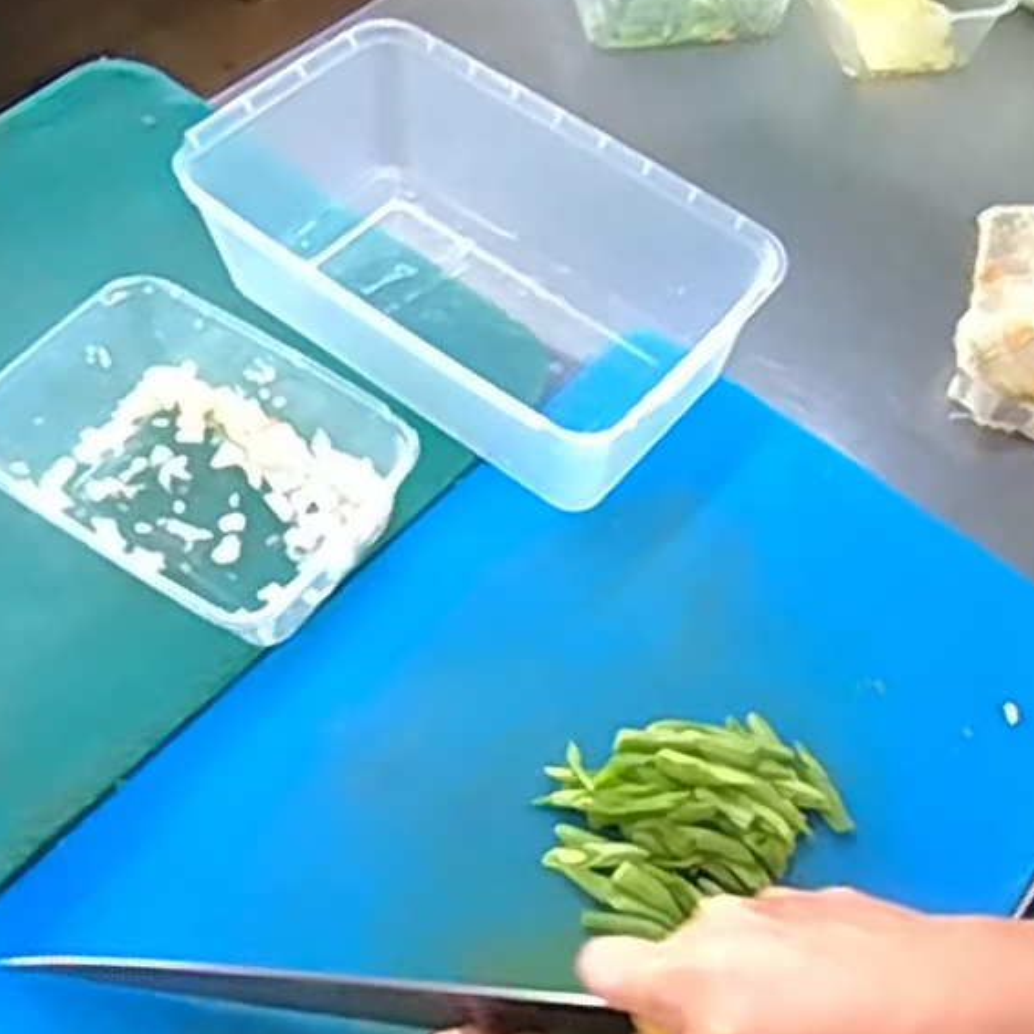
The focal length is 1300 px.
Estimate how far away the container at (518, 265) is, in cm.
63.9
